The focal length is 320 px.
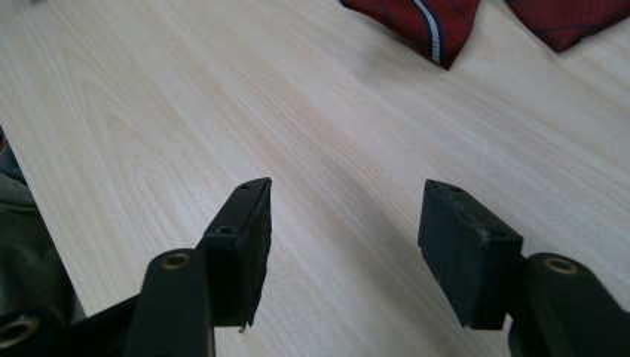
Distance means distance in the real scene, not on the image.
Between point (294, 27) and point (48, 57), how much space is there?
0.637 ft

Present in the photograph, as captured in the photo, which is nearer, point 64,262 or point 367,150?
point 367,150

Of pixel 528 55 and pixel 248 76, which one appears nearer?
pixel 528 55

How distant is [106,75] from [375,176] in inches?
7.62

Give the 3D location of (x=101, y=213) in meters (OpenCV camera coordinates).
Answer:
(-0.123, 0.020, 0.186)

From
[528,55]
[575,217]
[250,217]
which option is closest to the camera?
[250,217]

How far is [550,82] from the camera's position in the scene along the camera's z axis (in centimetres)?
14.1

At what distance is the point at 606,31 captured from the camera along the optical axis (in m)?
0.140

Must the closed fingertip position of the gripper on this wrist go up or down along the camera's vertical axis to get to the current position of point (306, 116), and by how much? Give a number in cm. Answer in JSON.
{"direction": "up", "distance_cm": 3.8}

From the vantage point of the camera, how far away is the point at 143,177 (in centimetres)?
18.5

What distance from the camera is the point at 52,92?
227 millimetres

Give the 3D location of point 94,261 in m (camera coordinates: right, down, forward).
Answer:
(-0.123, 0.046, 0.178)

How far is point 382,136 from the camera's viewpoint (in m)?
0.155

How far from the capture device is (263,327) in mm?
145

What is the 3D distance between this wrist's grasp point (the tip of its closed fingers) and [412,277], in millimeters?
52

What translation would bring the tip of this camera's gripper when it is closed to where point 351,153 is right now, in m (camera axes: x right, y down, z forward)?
(0.009, -0.018, 0.044)

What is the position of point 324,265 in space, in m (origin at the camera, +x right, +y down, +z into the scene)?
(0.005, 0.039, 0.146)

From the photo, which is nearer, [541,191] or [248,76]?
[541,191]

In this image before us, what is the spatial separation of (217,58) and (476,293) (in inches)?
7.21

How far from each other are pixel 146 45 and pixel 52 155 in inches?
3.72

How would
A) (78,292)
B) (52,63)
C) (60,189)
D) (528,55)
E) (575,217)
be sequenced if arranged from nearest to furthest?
1. (575,217)
2. (528,55)
3. (78,292)
4. (60,189)
5. (52,63)

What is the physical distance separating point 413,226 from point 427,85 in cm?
6.8

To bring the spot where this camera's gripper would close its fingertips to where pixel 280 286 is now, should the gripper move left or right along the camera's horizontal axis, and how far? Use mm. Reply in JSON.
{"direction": "left", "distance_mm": 25}

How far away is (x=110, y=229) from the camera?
0.181m

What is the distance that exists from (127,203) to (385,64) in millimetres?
161

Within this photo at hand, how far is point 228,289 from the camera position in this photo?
70 mm

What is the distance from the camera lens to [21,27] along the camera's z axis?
258 mm
